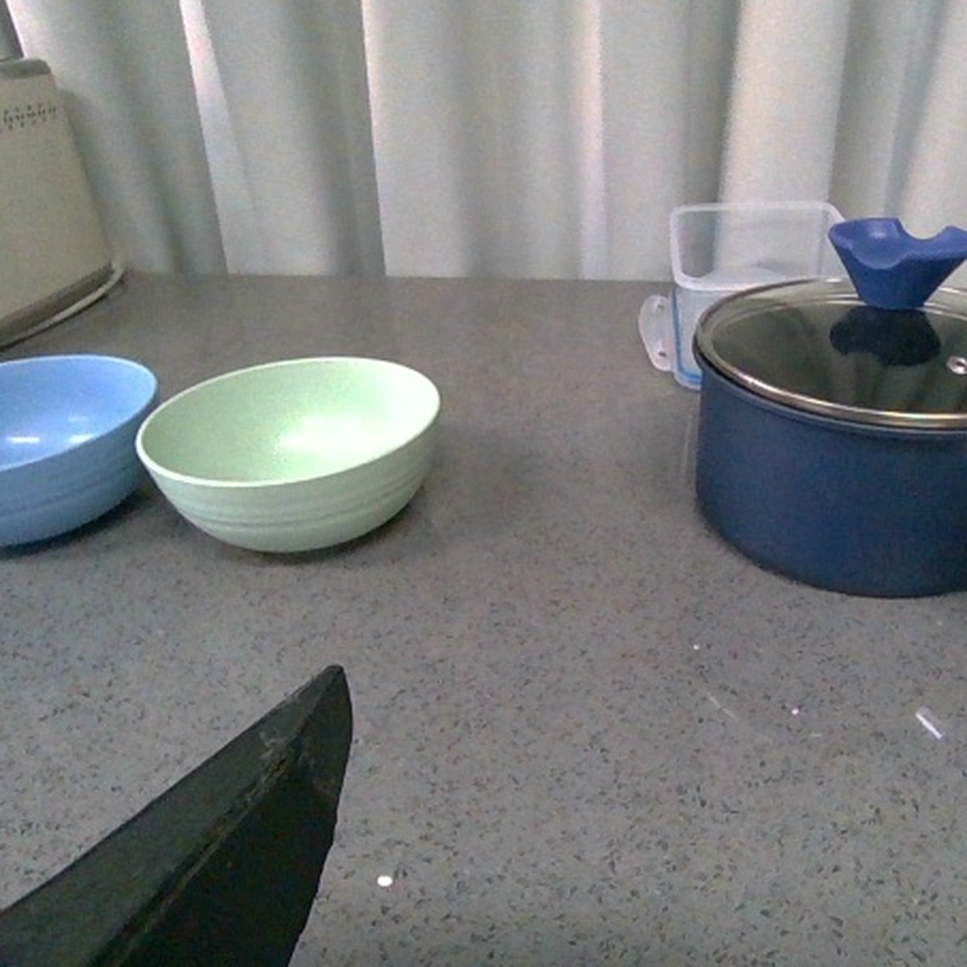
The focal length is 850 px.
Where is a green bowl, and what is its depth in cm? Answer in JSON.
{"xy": [293, 449], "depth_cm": 45.6}
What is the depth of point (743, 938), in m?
0.238
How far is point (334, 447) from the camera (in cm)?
46.0
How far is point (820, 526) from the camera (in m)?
0.356
